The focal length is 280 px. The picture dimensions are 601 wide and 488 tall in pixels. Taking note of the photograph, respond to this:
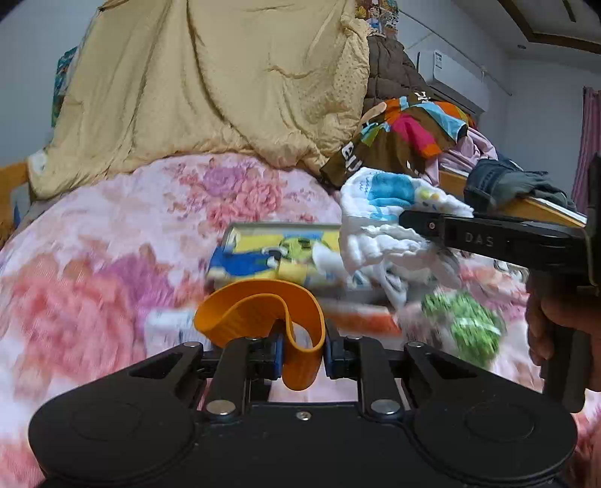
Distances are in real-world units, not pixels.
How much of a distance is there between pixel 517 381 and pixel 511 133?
3.128 meters

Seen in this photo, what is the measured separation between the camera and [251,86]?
94.0 cm

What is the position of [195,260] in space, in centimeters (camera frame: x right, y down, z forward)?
(-17.5, 0.1, 42.7)

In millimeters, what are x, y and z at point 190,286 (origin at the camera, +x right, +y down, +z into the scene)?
(-161, 39, 373)

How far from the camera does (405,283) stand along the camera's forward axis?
388 millimetres

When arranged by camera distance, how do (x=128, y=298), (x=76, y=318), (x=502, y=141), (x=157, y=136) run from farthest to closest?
(x=502, y=141) > (x=157, y=136) > (x=128, y=298) > (x=76, y=318)

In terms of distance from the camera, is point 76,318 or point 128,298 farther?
point 128,298

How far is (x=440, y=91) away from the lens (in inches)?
59.86

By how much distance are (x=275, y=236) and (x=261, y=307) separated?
465 millimetres

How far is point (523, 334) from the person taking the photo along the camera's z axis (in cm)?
32.2

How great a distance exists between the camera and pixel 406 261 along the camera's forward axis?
0.189 metres

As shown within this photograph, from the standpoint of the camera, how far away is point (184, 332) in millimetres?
258

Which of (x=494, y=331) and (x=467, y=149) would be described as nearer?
(x=494, y=331)

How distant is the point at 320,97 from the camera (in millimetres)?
921

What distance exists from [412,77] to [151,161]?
1084 mm

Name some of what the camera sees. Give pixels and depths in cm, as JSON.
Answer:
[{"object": "pink floral quilt", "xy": [113, 263], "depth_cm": 29.7}]

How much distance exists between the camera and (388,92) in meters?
0.867

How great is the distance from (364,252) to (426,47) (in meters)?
2.120
